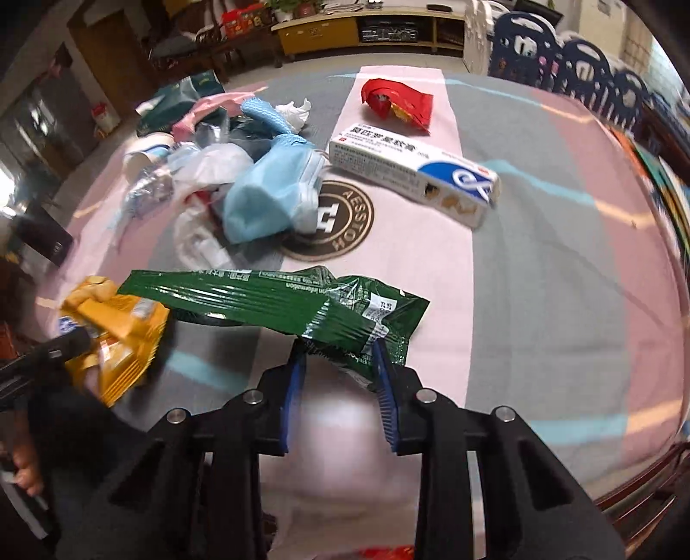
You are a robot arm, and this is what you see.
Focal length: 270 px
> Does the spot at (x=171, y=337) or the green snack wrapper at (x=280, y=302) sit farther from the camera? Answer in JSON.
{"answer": "spot at (x=171, y=337)"}
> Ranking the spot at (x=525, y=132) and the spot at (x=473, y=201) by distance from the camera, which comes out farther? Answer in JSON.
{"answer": "spot at (x=525, y=132)"}
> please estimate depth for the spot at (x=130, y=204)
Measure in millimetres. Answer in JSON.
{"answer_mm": 265}
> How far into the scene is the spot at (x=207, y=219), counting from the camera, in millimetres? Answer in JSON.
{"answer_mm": 168}
